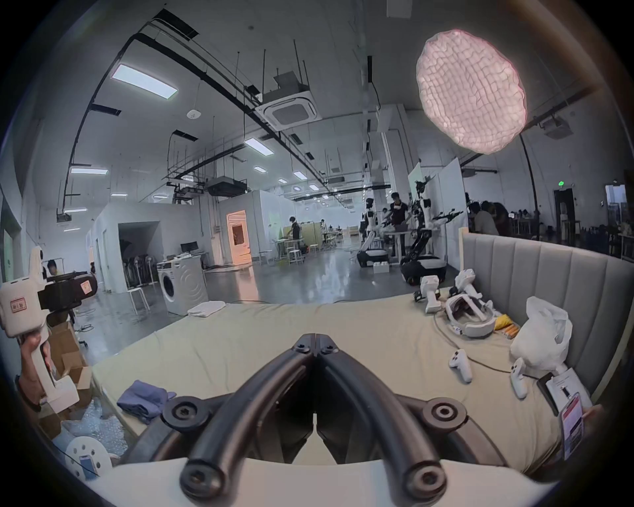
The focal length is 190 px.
**Check the photo: how much farther is the spot at (306, 194) than the spot at (459, 219)?
A. 5.3 m
B. 2.4 m**
A

**Is the spot at (282, 176) set back farther from the camera than the spot at (413, 152)?
A. No
B. Yes**
B

**For the spot at (396, 270) and the spot at (364, 333), how much farther from the camera is the first?
A. 0.8 m
B. 1.5 m
C. 2.7 m**
C

**Estimate the distance that separates the spot at (396, 270) and the spot at (306, 194).
A. 5.4 m
B. 3.1 m**
A

**How far is it from the spot at (413, 152) over to the spot at (364, 333)?
A. 4.3 m
B. 6.5 m
C. 1.9 m
D. 2.8 m**
B

**what depth is the spot at (209, 205) at
A. 31.3 m
B. 7.0 m
C. 14.8 m
D. 66.3 m**
B

